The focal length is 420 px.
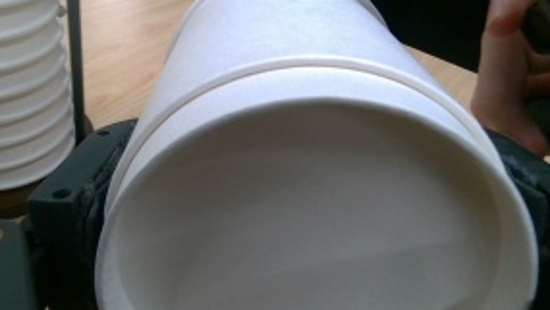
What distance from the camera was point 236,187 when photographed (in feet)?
0.214

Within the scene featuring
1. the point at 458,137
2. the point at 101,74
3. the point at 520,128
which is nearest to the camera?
the point at 458,137

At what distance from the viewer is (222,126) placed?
0.197 feet

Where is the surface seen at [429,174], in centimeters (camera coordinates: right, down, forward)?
(2.3, 0.3, 6.5)

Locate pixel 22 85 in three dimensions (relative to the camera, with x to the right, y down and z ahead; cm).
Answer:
(-12.0, -3.3, 18.9)

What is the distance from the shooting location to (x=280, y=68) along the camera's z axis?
63mm

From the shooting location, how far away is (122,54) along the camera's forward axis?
35.9 centimetres

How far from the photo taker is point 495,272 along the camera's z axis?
0.072m

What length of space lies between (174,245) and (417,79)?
4.6 centimetres

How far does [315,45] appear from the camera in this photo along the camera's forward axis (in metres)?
0.066

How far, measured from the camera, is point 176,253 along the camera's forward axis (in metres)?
0.070

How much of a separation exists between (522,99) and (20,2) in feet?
0.691

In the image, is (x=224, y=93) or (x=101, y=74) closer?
(x=224, y=93)

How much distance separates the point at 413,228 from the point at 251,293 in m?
0.029

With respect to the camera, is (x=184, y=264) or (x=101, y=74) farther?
(x=101, y=74)

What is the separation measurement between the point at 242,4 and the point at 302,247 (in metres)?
0.053

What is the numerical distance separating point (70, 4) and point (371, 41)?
181mm

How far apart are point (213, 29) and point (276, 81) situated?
0.030 metres

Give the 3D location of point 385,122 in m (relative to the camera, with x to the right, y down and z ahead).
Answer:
(0.016, -0.005, 0.062)

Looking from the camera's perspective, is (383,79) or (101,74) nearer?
(383,79)

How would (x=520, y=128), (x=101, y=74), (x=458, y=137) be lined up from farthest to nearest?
1. (x=101, y=74)
2. (x=520, y=128)
3. (x=458, y=137)

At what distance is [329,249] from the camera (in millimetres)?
70

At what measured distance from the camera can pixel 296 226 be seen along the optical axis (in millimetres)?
68
